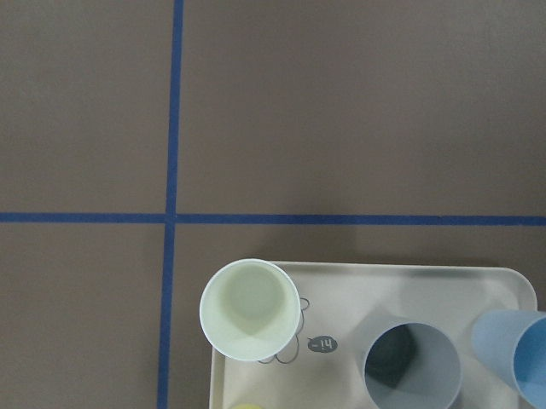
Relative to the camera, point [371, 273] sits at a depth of 15 inches.
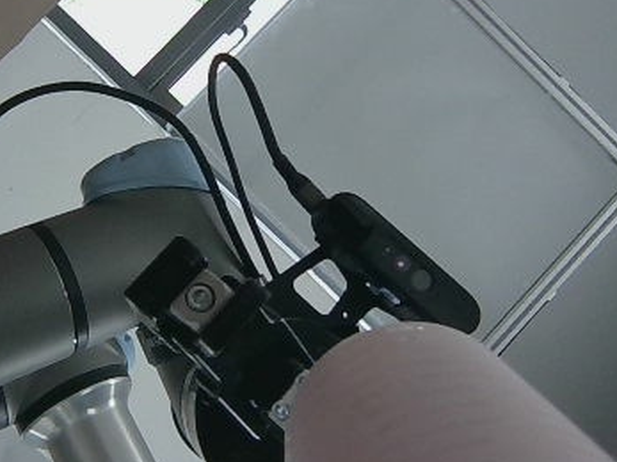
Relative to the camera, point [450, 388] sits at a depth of 6 inches.
